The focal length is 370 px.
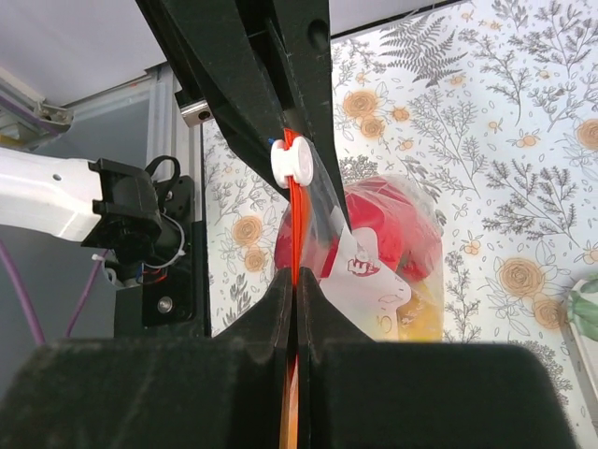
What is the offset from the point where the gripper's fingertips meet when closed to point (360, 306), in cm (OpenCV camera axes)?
(3.0, 1.8, 2.6)

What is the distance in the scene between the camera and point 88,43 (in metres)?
0.543

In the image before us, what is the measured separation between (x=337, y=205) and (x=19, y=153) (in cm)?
29.4

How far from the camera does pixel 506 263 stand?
0.368 metres

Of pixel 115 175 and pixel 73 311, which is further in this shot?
pixel 73 311

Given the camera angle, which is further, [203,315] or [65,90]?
[65,90]

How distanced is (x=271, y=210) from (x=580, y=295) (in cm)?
33.1

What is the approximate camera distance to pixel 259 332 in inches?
3.20

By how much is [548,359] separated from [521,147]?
0.224m

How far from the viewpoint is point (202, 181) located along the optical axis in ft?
1.666

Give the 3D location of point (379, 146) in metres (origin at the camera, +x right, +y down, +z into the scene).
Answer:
(0.099, -0.101, 0.452)

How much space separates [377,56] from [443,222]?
255mm

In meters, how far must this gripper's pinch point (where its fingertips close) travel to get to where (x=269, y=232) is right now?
0.302

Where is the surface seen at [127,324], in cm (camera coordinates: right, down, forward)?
(-21.4, 11.9, 45.5)

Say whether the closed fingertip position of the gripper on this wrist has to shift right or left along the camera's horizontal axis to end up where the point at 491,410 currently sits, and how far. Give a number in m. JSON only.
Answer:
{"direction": "right", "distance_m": 0.017}

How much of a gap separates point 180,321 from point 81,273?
7.11 inches

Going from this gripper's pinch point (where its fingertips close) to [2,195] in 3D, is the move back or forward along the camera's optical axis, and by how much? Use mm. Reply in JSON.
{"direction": "forward", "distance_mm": 130}

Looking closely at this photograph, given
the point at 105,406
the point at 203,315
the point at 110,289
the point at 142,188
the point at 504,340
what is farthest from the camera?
the point at 110,289

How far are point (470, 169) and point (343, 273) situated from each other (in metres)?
0.314

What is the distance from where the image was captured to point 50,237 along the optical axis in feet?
1.778

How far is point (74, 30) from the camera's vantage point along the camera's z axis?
1.711ft

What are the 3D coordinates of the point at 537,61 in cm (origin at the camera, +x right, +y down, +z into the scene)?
(28.7, -20.1, 43.7)

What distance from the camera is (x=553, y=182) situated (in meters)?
0.383

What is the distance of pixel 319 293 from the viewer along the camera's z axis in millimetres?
111

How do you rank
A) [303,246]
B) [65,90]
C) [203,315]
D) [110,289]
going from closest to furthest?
1. [303,246]
2. [203,315]
3. [110,289]
4. [65,90]

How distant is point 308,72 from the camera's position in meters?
0.128

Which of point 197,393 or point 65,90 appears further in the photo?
point 65,90
